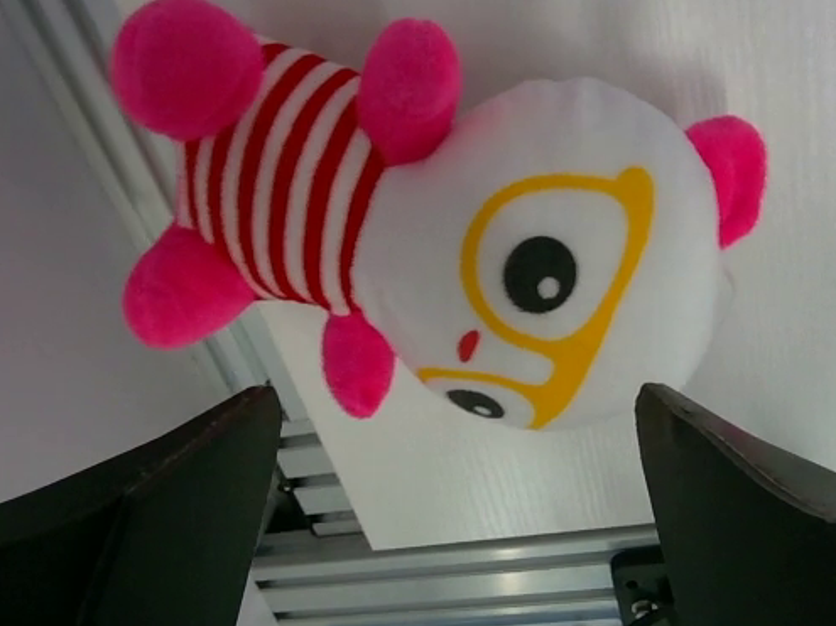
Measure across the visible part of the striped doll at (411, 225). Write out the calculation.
Physical size ≈ 17.4 cm
Edge pixels: (180, 153), (715, 320)
Apparent size = √((715 - 180)² + (320 - 153)²) = 560 px
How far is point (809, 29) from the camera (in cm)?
21.3
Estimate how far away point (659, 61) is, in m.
0.22
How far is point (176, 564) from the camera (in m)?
0.10
